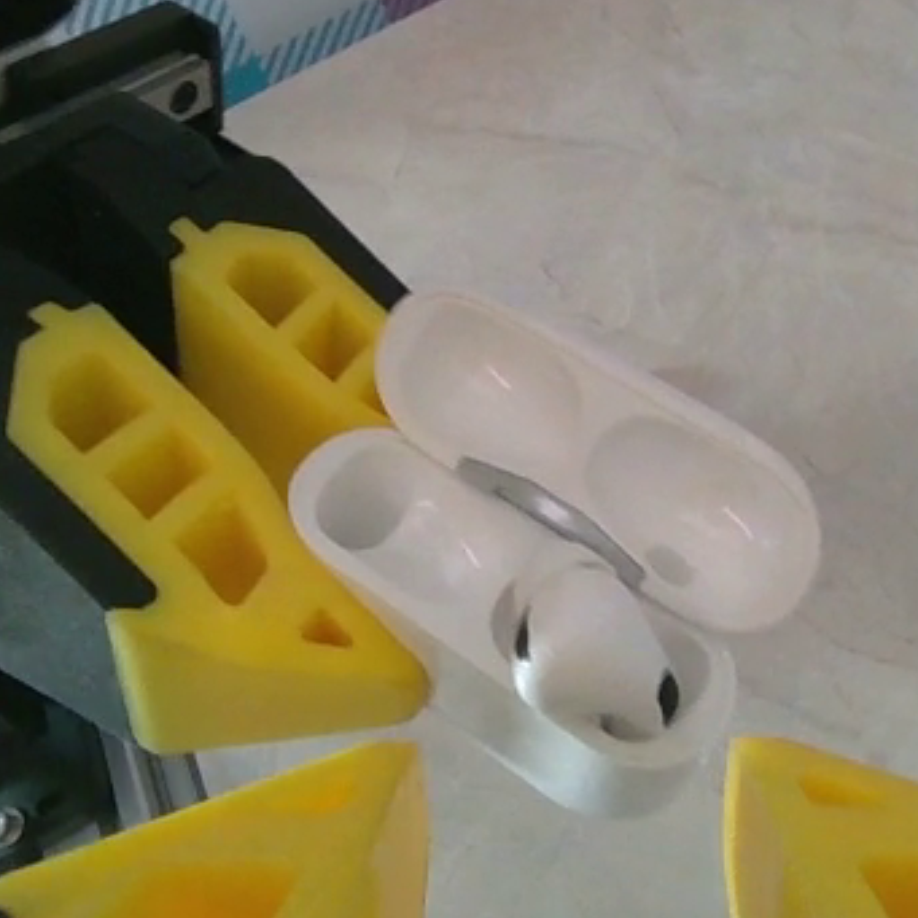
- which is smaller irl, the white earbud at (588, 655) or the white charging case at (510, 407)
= white earbud
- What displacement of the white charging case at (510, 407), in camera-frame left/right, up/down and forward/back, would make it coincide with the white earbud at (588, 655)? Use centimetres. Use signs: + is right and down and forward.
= 0.9, 2.6, -2.2
